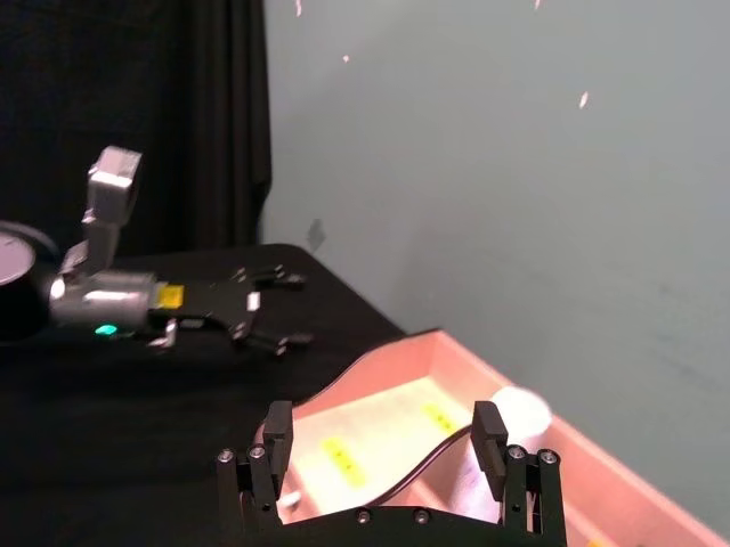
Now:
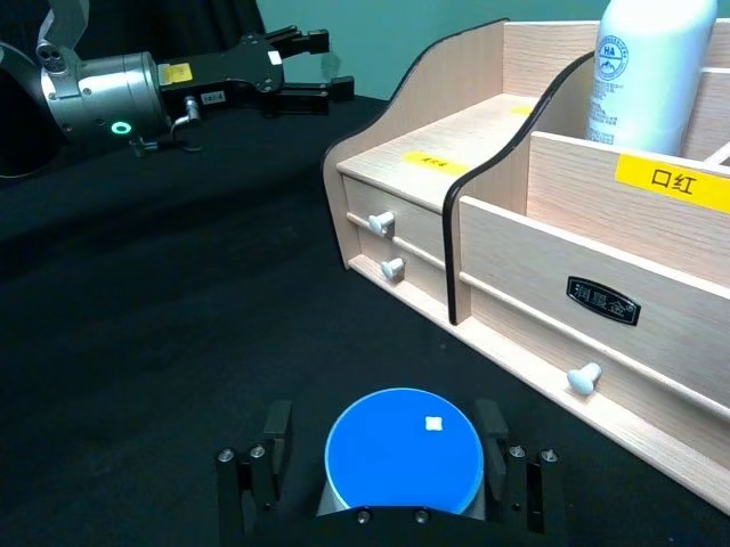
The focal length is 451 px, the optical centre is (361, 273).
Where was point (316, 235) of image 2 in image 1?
[242, 448]
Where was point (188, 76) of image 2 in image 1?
[178, 302]
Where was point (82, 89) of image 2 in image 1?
[84, 301]
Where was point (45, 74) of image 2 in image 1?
[59, 281]
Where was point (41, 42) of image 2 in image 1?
[67, 268]
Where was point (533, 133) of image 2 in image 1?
[414, 485]
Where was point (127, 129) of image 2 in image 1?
[110, 331]
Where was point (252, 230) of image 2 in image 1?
[190, 421]
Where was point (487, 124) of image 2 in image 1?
[400, 420]
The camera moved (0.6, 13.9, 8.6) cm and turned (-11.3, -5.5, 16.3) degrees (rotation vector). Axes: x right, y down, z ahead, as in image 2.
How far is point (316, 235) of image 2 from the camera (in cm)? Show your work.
Match in image 1: (242, 448)
Lens distortion: small
With the camera's turn undone = (242, 448) rotated by (11.3, 5.5, -16.3) degrees = (330, 369)
Shift in y = 369 - 235 = 134 px
Pixels from centre = 369 - 273 = 96 px
Depth = (focal length * move down - pixels from centre * move ahead) / shift = (451 * 13.9 - 96 * 8.6) / 134 = (6268.9 - 825.6) / 134 = 5443.3 / 134 = 40.6 cm
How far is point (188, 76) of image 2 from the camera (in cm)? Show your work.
Match in image 1: (178, 302)
Lens distortion: small
With the camera's turn undone = (178, 302) rotated by (11.3, 5.5, -16.3) degrees = (229, 257)
Shift in y = 257 - 76 = 181 px
Pixels from centre = 257 - 273 = -16 px
Depth = (focal length * move down - pixels from centre * move ahead) / shift = (451 * 13.9 - (-16) * 8.6) / 181 = (6268.9 - (-137.6)) / 181 = 6406.5 / 181 = 35.4 cm
